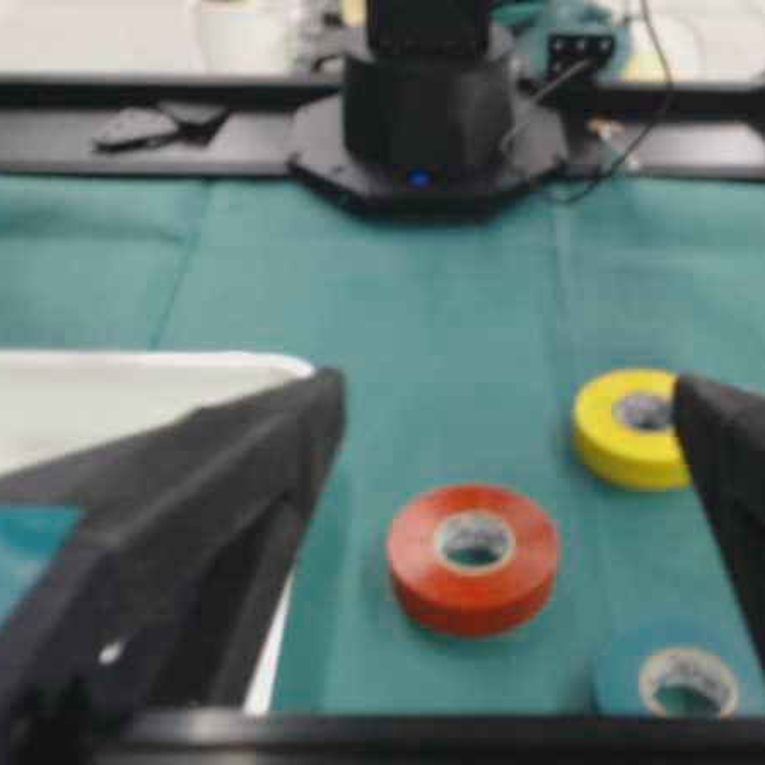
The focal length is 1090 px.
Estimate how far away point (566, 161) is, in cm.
81.6
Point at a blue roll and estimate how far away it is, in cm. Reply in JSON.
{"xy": [675, 666], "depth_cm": 42.8}
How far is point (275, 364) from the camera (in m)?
0.534
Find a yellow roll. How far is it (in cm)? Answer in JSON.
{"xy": [625, 439], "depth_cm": 52.8}
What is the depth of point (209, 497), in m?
0.112
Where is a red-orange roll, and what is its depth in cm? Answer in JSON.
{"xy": [473, 550], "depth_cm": 49.1}
